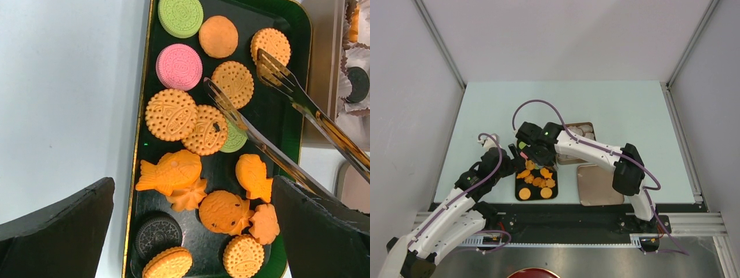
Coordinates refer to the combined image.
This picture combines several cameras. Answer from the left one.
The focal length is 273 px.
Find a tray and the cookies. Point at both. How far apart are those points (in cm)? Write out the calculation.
Tray: pixel (218, 173), depth ≈ 28.7 cm
Cookies: pixel (207, 131), depth ≈ 26.0 cm
Offset in the image plane ≈ 4.4 cm
Depth offset = 28.7 - 26.0 = 2.7 cm
Straight-line distance = √(offset in the image plane² + depth offset²) = √(4.4² + 2.7²) = 5.2 cm
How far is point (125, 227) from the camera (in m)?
0.23
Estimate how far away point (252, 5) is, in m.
0.29
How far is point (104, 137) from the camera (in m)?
0.24
